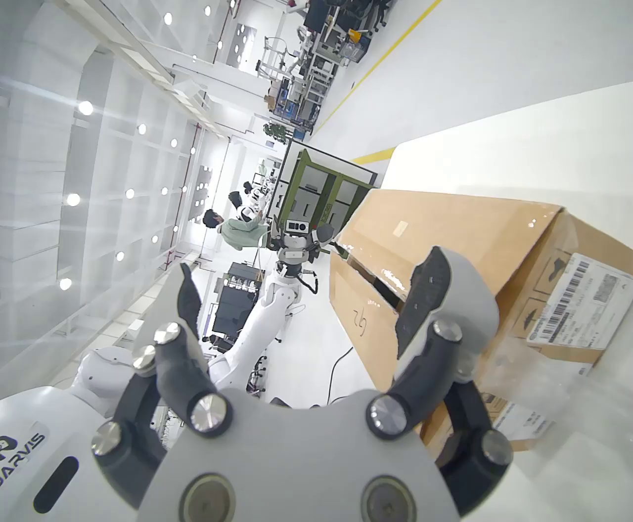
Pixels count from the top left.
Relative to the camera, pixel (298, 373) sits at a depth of 2.6 metres.
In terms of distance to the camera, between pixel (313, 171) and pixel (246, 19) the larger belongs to pixel (246, 19).
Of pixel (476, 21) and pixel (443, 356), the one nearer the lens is pixel (443, 356).
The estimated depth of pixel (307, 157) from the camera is 1.8 metres.
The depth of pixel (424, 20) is 2.1 metres.
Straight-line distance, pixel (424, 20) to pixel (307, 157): 2.0 metres.
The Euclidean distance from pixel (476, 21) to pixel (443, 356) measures 2.4 metres.
